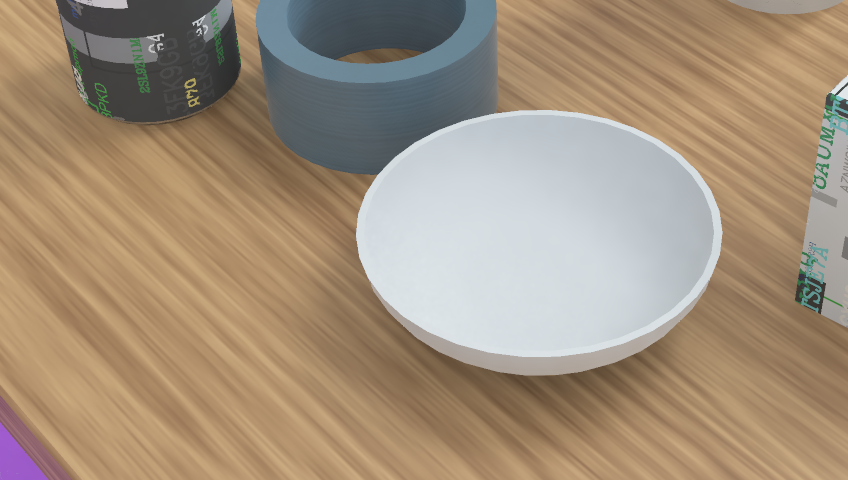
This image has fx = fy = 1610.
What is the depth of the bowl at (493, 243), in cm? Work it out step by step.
Physical span ≈ 13.2 cm
Edges: (357, 243), (720, 243)
Apparent span = 720 - 357 = 363 px
Distance from the camera = focal length · physical span / apparent span = 1610 · 13.2 / 363 = 58.5 cm
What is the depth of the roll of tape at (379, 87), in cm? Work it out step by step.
Physical span ≈ 9.8 cm
Edges: (265, 87), (497, 87)
Apparent span = 497 - 265 = 232 px
Distance from the camera = focal length · physical span / apparent span = 1610 · 9.8 / 232 = 68.0 cm
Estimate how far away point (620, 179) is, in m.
0.637
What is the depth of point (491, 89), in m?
0.685
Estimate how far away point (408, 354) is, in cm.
59.9
